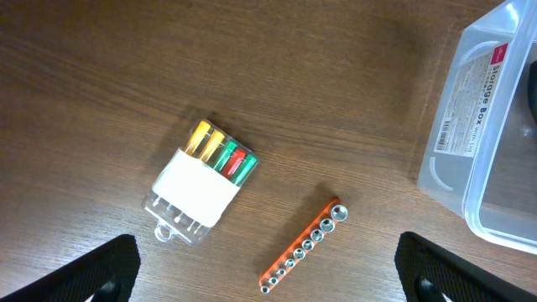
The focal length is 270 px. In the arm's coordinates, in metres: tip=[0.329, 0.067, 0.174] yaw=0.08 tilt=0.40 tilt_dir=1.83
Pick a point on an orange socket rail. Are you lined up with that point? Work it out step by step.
Orange socket rail: pixel (278, 265)
Going straight down, the gripper lands at: (282, 174)
Error right in the picture ≈ -0.001 m
Error up in the picture ≈ -0.090 m
Picture right, in the arm's axes = (cos(yaw), sin(yaw)) = (cos(0.08), sin(0.08)) = (0.997, 0.080)
Picture up, in the arm's axes = (-sin(yaw), cos(yaw)) = (-0.080, 0.997)
Move = error right · picture right + error up · picture up = -0.001 · (0.997, 0.080) + (-0.090) · (-0.080, 0.997) = (0.006, -0.090) m
Target = tip + move = (0.329, 0.067) + (0.006, -0.090) = (0.335, -0.023) m
Length of the move = √(0.006² + (-0.090)²) = 0.090 m
Lined up (within 0.02 m)? 0.090 ≥ 0.02, so no
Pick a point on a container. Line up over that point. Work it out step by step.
Container: pixel (478, 171)
Going straight down, the gripper lands at: (282, 174)
Error right in the picture ≈ 0.128 m
Error up in the picture ≈ 0.019 m
Picture right, in the arm's axes = (cos(yaw), sin(yaw)) = (cos(0.08), sin(0.08)) = (0.997, 0.080)
Picture up, in the arm's axes = (-sin(yaw), cos(yaw)) = (-0.080, 0.997)
Move = error right · picture right + error up · picture up = 0.128 · (0.997, 0.080) + 0.019 · (-0.080, 0.997) = (0.126, 0.029) m
Target = tip + move = (0.329, 0.067) + (0.126, 0.029) = (0.455, 0.096) m
Length of the move = √(0.126² + 0.029²) = 0.129 m
Already lined up (within 0.02 m)? 0.129 ≥ 0.02, so no
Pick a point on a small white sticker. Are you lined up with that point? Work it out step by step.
Small white sticker: pixel (478, 75)
Going straight down, the gripper lands at: (282, 174)
Error right in the picture ≈ 0.146 m
Error up in the picture ≈ 0.087 m
Picture right, in the arm's axes = (cos(yaw), sin(yaw)) = (cos(0.08), sin(0.08)) = (0.997, 0.080)
Picture up, in the arm's axes = (-sin(yaw), cos(yaw)) = (-0.080, 0.997)
Move = error right · picture right + error up · picture up = 0.146 · (0.997, 0.080) + 0.087 · (-0.080, 0.997) = (0.139, 0.098) m
Target = tip + move = (0.329, 0.067) + (0.139, 0.098) = (0.468, 0.165) m
Length of the move = √(0.139² + 0.098²) = 0.170 m
Lined up (within 0.02 m)? 0.170 ≥ 0.02, so no
